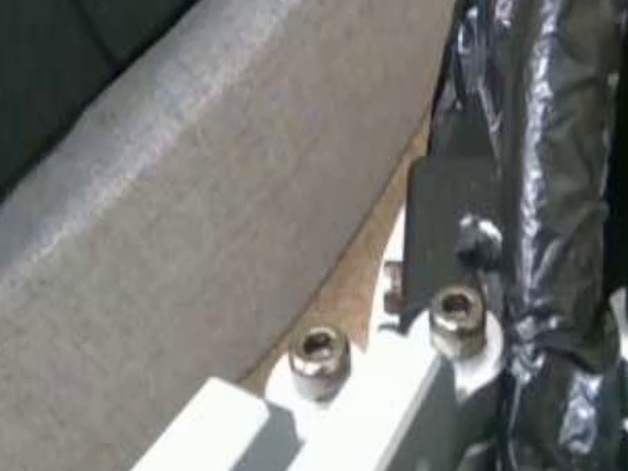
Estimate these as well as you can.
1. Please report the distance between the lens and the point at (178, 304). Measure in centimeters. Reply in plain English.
It's roughly 40.0cm from the lens.
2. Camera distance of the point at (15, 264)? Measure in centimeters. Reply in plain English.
Approximately 33.0cm.
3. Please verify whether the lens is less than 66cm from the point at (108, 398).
yes
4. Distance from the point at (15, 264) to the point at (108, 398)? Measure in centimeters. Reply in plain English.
Around 10.1cm, point to point.
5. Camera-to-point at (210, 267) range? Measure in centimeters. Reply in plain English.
I'd estimate 40.2cm.
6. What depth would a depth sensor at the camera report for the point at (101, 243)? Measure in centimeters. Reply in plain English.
34.5cm, roughly.
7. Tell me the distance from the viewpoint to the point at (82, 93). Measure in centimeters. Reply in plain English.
It's about 33.5cm away.
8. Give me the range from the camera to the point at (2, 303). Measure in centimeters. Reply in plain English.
Roughly 33.3cm.
